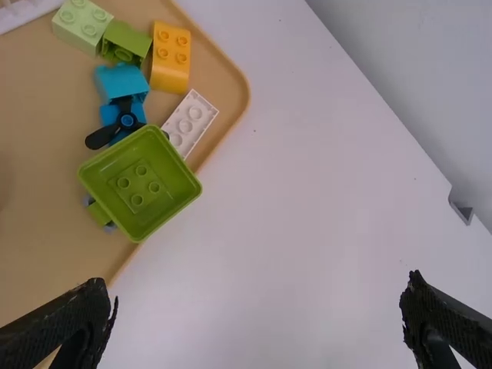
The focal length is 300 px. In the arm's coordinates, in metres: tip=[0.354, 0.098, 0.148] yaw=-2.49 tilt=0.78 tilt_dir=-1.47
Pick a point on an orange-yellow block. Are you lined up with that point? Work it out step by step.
Orange-yellow block: at (171, 51)
Going straight down, the gripper lands at: (154, 264)
Gap right in the image ~ -0.001 m
Gap up in the image ~ 0.182 m
Image right, in the arm's axes = (cos(yaw), sin(yaw)) = (cos(-2.49), sin(-2.49)) = (-0.795, -0.606)
Image up, in the arm's axes = (-sin(yaw), cos(yaw)) = (0.606, -0.795)
Move = gap right * image right + gap up * image up = -0.001 * (-0.795, -0.606) + 0.182 * (0.606, -0.795) = (0.111, -0.144) m
Target = tip + move = (0.354, 0.098) + (0.111, -0.144) = (0.465, -0.046) m
Length of the move = sqrt(0.111**2 + (-0.144)**2) = 0.182 m
Lined up (within 0.02 m)? 0.182 >= 0.02, so no
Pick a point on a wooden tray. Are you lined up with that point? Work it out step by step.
Wooden tray: at (54, 247)
Going straight down, the gripper lands at: (154, 264)
Gap right in the image ~ -0.073 m
Gap up in the image ~ 0.014 m
Image right, in the arm's axes = (cos(yaw), sin(yaw)) = (cos(-2.49), sin(-2.49)) = (-0.795, -0.606)
Image up, in the arm's axes = (-sin(yaw), cos(yaw)) = (0.606, -0.795)
Move = gap right * image right + gap up * image up = -0.073 * (-0.795, -0.606) + 0.014 * (0.606, -0.795) = (0.067, 0.033) m
Target = tip + move = (0.354, 0.098) + (0.067, 0.033) = (0.421, 0.131) m
Length of the move = sqrt(0.067**2 + 0.033**2) = 0.075 m
Lined up (within 0.02 m)? 0.075 >= 0.02, so no
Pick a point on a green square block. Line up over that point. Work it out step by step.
Green square block: at (127, 45)
Going straight down, the gripper lands at: (154, 264)
Gap right in the image ~ -0.037 m
Gap up in the image ~ 0.169 m
Image right, in the arm's axes = (cos(yaw), sin(yaw)) = (cos(-2.49), sin(-2.49)) = (-0.795, -0.606)
Image up, in the arm's axes = (-sin(yaw), cos(yaw)) = (0.606, -0.795)
Move = gap right * image right + gap up * image up = -0.037 * (-0.795, -0.606) + 0.169 * (0.606, -0.795) = (0.132, -0.112) m
Target = tip + move = (0.354, 0.098) + (0.132, -0.112) = (0.486, -0.014) m
Length of the move = sqrt(0.132**2 + (-0.112)**2) = 0.173 m
Lined up before moving (within 0.02 m)? 0.173 >= 0.02, so no
